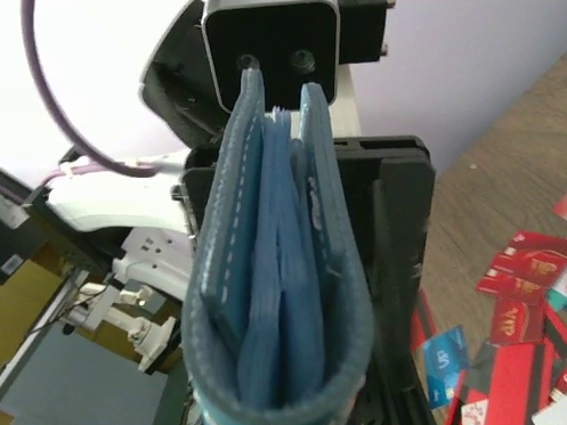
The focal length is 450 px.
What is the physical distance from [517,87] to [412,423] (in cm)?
55.6

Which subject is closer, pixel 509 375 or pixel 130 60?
pixel 509 375

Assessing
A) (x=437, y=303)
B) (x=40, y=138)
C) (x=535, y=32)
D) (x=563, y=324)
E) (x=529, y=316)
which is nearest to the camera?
(x=563, y=324)

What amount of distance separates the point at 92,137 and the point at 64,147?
63 millimetres

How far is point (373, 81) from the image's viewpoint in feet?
2.373

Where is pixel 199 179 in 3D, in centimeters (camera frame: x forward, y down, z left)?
(16.5, -1.2, 3.1)

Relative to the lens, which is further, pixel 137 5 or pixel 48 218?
pixel 137 5

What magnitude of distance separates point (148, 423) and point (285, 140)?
4179 mm

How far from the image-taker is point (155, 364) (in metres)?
1.470

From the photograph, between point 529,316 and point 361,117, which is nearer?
point 529,316

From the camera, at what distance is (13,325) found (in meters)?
2.789

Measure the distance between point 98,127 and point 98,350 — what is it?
376.3 centimetres

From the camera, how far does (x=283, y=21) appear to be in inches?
5.58

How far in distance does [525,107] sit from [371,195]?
0.581 metres

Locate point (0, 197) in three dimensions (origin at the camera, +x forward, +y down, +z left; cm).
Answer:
(86.1, -3.0, 56.3)

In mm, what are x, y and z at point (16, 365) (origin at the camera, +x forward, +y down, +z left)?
(793, 284, 497)

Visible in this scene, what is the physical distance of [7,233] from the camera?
0.865 metres

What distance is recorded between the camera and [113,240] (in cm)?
48.1

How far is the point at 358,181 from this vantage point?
0.174 m

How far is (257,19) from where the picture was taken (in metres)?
0.141

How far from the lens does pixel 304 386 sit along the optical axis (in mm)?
45

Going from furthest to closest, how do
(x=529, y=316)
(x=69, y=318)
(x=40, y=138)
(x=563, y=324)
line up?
(x=69, y=318) > (x=40, y=138) > (x=529, y=316) > (x=563, y=324)

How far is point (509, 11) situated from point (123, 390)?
13.154 ft
